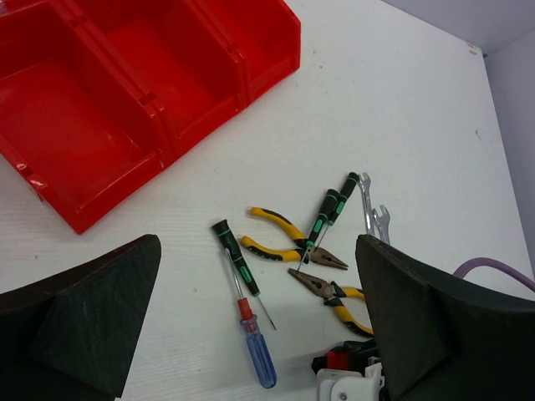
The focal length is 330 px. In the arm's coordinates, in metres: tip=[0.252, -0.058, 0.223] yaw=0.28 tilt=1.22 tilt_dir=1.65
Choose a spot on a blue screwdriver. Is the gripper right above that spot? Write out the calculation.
Blue screwdriver: at (264, 368)
Going straight down, the gripper lands at: (161, 275)
Gap right in the image ≈ 0.117 m
Gap up in the image ≈ -0.098 m
Image right, in the arm's axes = (cos(yaw), sin(yaw)) = (cos(0.28), sin(0.28)) = (0.961, 0.276)
Image up, in the arm's axes = (-sin(yaw), cos(yaw)) = (-0.276, 0.961)
Move = gap right × image right + gap up × image up = 0.117 × (0.961, 0.276) + (-0.098) × (-0.276, 0.961) = (0.139, -0.062) m
Target = tip + move = (0.252, -0.058) + (0.139, -0.062) = (0.391, -0.120) m
Distance to move = √(0.139² + (-0.062)²) = 0.152 m
Lined up (within 0.02 m)? 0.152 ≥ 0.02, so no
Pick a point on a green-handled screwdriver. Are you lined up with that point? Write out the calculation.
Green-handled screwdriver: at (221, 229)
Going straight down, the gripper lands at: (161, 275)
Gap right in the image ≈ 0.060 m
Gap up in the image ≈ 0.053 m
Image right, in the arm's axes = (cos(yaw), sin(yaw)) = (cos(0.28), sin(0.28)) = (0.961, 0.276)
Image up, in the arm's axes = (-sin(yaw), cos(yaw)) = (-0.276, 0.961)
Move = gap right × image right + gap up × image up = 0.060 × (0.961, 0.276) + 0.053 × (-0.276, 0.961) = (0.043, 0.067) m
Target = tip + move = (0.252, -0.058) + (0.043, 0.067) = (0.295, 0.009) m
Distance to move = √(0.043² + 0.067²) = 0.080 m
Lined up (within 0.02 m)? 0.080 ≥ 0.02, so no
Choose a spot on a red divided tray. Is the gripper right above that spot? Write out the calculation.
Red divided tray: at (114, 85)
Going straight down, the gripper lands at: (161, 275)
Gap right in the image ≈ -0.071 m
Gap up in the image ≈ 0.167 m
Image right, in the arm's axes = (cos(yaw), sin(yaw)) = (cos(0.28), sin(0.28)) = (0.961, 0.276)
Image up, in the arm's axes = (-sin(yaw), cos(yaw)) = (-0.276, 0.961)
Move = gap right × image right + gap up × image up = -0.071 × (0.961, 0.276) + 0.167 × (-0.276, 0.961) = (-0.114, 0.141) m
Target = tip + move = (0.252, -0.058) + (-0.114, 0.141) = (0.138, 0.083) m
Distance to move = √((-0.114)² + 0.141²) = 0.181 m
Lined up (within 0.02 m)? 0.181 ≥ 0.02, so no
